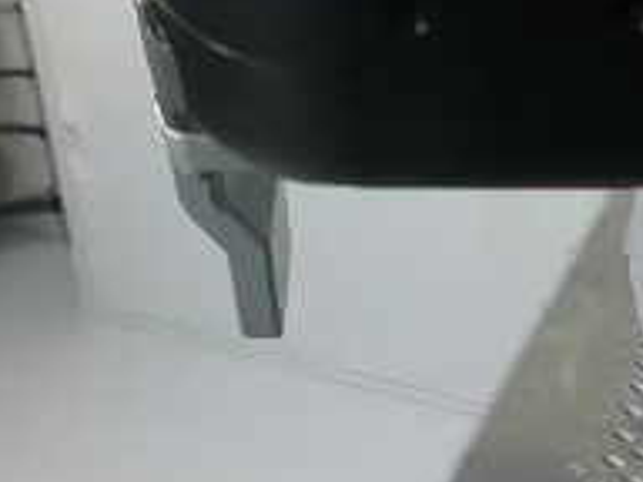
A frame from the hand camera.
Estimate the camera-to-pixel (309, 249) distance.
About 1.59 m.
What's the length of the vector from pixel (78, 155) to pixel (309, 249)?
About 0.43 m.
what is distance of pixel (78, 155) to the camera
About 1.71 m.
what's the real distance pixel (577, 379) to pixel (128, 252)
About 1.34 m.
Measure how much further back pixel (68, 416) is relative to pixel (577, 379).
About 1.13 m.
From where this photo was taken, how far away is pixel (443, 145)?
About 0.09 m.
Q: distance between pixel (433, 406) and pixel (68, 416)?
About 0.57 m.
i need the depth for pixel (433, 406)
About 1.62 m.
